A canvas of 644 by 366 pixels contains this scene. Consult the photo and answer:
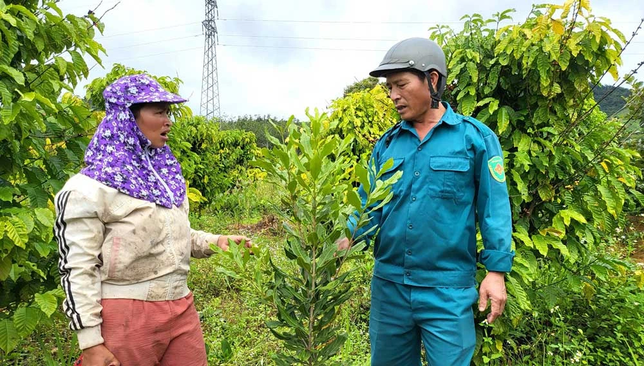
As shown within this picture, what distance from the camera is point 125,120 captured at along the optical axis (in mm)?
1678

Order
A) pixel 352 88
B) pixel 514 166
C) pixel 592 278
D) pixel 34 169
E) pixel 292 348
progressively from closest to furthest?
pixel 292 348 → pixel 34 169 → pixel 514 166 → pixel 592 278 → pixel 352 88

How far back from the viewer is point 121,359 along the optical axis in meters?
1.62

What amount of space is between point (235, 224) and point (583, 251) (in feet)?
17.3

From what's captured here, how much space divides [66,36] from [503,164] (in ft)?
7.16

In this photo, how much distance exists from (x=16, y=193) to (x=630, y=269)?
405 cm

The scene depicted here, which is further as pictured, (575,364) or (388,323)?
(575,364)

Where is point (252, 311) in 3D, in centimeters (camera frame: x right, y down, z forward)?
(-64, 119, 391)

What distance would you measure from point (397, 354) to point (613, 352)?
6.66 feet

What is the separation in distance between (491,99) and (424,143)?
0.94m

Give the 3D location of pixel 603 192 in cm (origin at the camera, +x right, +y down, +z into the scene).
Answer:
(179, 6, 269)

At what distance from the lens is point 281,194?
1.43m

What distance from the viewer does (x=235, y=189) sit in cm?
876

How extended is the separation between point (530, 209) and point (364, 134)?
10.4ft

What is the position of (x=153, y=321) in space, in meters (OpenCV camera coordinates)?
(-0.67, 0.55, 1.68)

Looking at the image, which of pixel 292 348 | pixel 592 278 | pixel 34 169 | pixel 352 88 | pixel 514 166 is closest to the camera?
pixel 292 348

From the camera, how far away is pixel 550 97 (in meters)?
2.53

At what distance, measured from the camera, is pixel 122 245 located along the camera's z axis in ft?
5.31

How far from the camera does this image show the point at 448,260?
1.84 metres

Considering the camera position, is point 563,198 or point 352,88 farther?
point 352,88

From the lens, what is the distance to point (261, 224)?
277 inches

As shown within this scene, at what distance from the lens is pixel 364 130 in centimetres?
563
